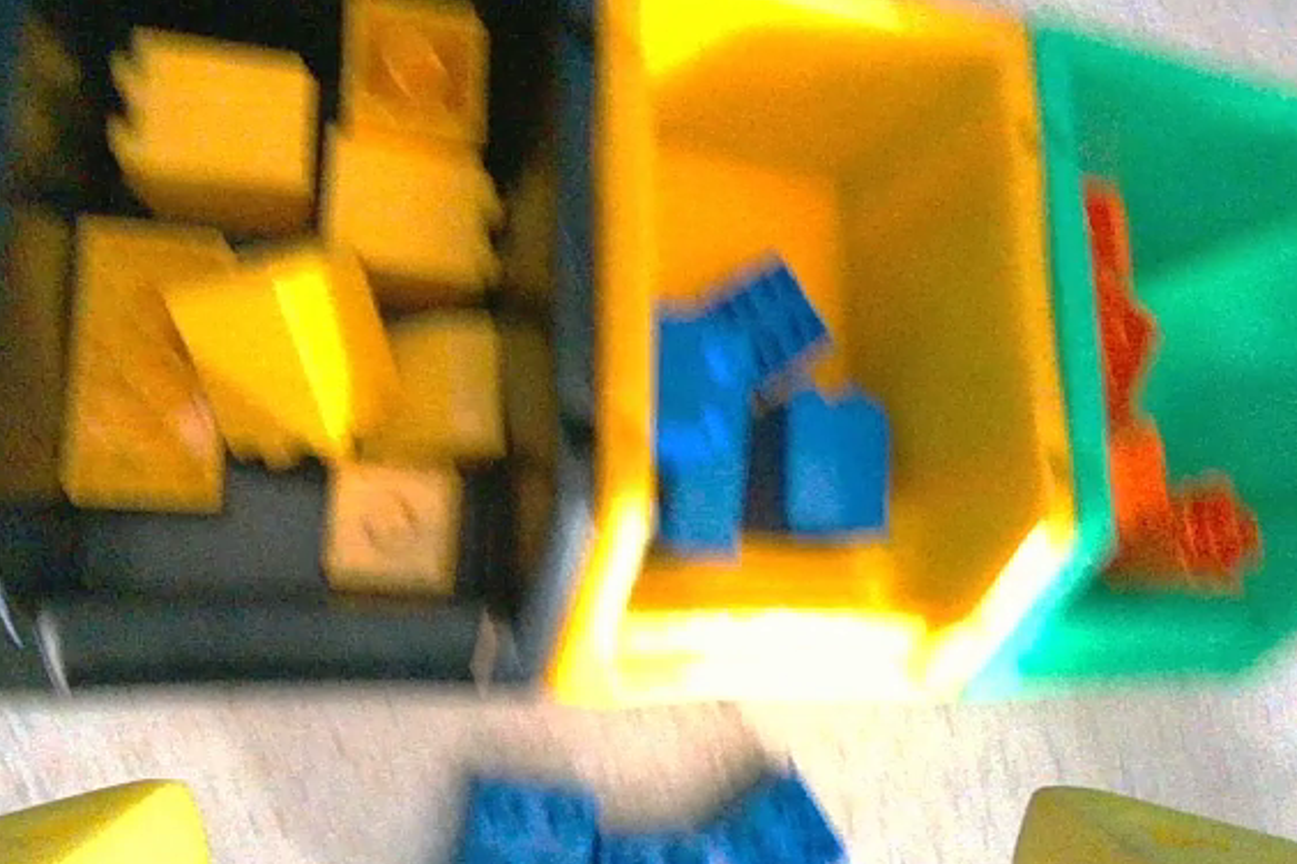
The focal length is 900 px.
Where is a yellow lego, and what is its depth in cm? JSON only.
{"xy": [213, 144], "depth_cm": 21.0}
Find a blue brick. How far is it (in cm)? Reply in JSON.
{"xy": [775, 846], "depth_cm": 24.7}
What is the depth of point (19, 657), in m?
0.18
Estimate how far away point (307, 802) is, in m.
0.23
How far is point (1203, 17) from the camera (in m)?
0.38
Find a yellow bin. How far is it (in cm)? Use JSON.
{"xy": [828, 116], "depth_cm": 26.3}
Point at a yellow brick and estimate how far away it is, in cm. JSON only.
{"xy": [392, 535], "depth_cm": 23.3}
